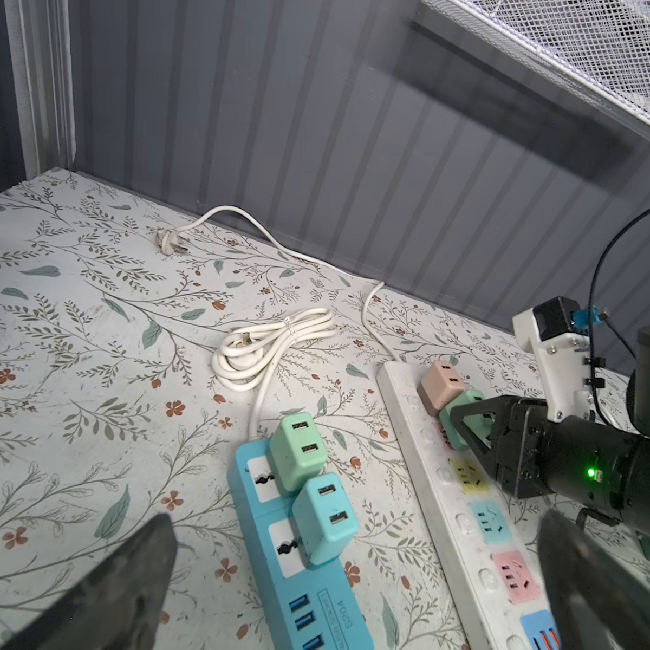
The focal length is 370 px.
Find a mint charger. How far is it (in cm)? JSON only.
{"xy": [300, 449], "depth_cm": 25.7}
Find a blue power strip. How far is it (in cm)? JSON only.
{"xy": [312, 615], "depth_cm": 23.0}
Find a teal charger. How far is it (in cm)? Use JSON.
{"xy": [327, 517], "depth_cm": 23.1}
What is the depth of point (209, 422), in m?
0.331
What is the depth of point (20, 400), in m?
0.282
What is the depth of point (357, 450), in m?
0.371
